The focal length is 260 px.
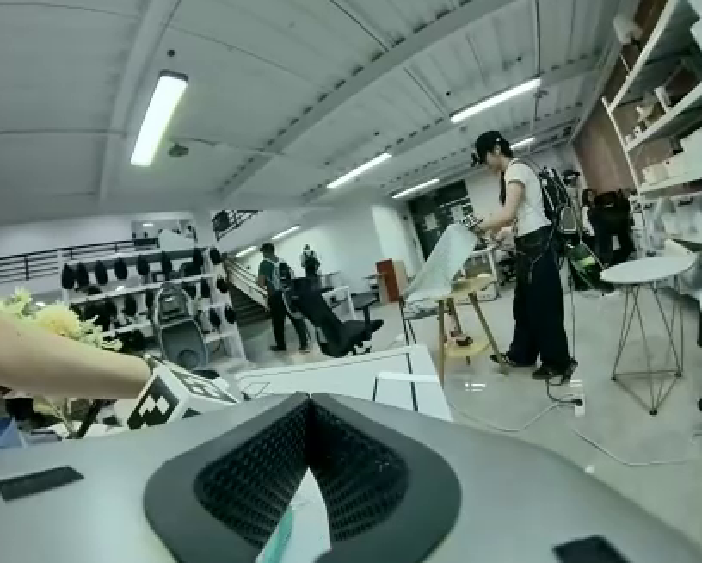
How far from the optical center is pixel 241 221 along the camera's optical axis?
4.70 m

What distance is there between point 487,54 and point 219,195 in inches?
163.54

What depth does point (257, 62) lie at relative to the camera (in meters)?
1.63

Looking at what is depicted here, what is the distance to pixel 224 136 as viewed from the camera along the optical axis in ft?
8.10

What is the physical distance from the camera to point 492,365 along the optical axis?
1964mm

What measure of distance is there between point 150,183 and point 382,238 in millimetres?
3775

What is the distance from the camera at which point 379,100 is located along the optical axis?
2.72 metres

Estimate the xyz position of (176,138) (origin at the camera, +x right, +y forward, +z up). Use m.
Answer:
(-1.812, 2.128, 1.515)

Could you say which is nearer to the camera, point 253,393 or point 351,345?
point 253,393

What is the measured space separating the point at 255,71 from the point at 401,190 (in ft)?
11.59

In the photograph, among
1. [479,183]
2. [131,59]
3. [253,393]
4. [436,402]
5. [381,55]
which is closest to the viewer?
[436,402]

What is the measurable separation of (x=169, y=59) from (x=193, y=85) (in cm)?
35.0

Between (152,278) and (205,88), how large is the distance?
84.98 inches

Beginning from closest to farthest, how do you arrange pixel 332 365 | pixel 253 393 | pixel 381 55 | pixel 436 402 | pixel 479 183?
pixel 436 402
pixel 253 393
pixel 332 365
pixel 381 55
pixel 479 183

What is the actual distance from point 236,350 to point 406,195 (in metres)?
4.04

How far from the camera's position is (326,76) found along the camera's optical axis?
2.08 metres

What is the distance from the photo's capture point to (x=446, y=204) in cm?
481.8

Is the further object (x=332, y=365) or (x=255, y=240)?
(x=255, y=240)

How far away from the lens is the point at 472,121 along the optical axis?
143.02 inches

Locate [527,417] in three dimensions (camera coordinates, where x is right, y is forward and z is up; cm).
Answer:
(102.4, 129.2, -77.6)

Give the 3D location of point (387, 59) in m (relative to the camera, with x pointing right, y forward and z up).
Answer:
(0.404, 1.935, 2.020)

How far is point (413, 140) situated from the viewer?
151.67 inches

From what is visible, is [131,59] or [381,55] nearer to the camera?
[131,59]
